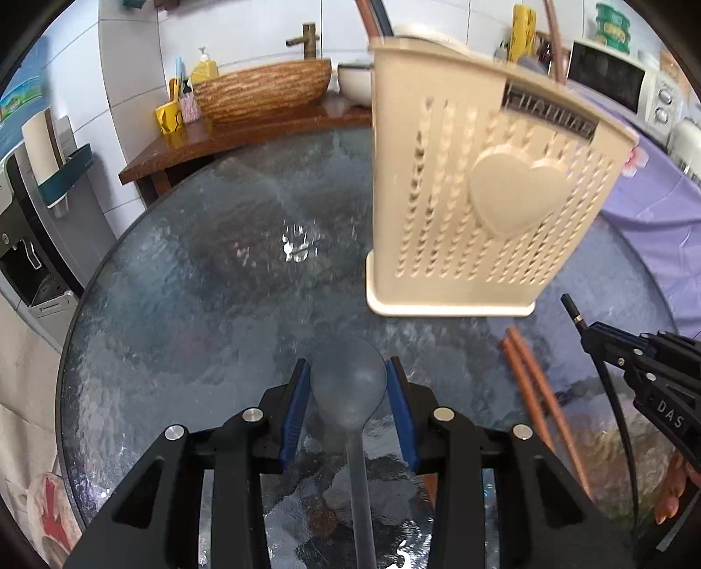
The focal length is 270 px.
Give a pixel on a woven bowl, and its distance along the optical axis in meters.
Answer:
[263,90], 0.446 meters

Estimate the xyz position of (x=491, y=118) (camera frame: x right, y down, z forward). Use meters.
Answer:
(0.053, -0.066, 0.074)

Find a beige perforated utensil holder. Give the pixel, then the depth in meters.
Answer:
[478, 193], 0.102 meters

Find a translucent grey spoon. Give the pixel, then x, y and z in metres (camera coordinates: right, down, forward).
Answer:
(351, 385), at (0.001, 0.039, 0.111)

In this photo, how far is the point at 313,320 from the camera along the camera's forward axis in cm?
18.0

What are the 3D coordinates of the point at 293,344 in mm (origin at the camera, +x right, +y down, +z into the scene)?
(-36, 31, 167)

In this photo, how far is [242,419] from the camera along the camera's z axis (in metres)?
0.075

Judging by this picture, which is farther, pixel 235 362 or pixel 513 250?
pixel 235 362

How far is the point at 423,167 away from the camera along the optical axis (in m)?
0.096

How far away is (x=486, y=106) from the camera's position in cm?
7.0

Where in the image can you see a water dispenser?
[26,245]

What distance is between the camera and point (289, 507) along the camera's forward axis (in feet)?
0.344

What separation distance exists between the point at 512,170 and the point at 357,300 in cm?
13.2

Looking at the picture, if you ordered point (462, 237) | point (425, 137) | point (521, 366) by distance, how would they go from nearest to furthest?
1. point (425, 137)
2. point (462, 237)
3. point (521, 366)

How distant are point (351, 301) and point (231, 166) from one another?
322mm

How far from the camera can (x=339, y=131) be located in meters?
0.448

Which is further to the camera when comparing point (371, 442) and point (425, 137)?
point (371, 442)

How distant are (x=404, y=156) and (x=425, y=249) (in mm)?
54

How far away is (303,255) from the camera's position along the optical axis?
220 millimetres

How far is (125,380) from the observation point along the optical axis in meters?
0.142

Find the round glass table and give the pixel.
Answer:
[210, 280]

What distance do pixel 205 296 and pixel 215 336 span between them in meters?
0.042
